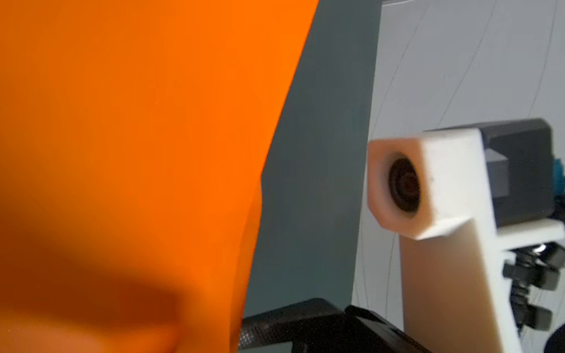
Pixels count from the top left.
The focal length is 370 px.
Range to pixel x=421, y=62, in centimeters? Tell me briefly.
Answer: The camera sees pixel x=421, y=62 at a depth of 66.4 cm.
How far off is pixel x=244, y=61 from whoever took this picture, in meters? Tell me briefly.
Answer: The z-distance from the camera to pixel x=244, y=61 is 0.106 m.
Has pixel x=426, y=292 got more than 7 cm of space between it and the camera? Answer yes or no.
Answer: yes
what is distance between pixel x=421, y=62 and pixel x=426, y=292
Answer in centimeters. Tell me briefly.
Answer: In the real scene, pixel x=421, y=62 and pixel x=426, y=292 are separated by 57.9 cm, point to point.
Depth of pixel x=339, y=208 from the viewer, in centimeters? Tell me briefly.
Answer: The distance between the lens and pixel x=339, y=208 is 49.1 cm.
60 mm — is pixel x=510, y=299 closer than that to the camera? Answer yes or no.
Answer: no
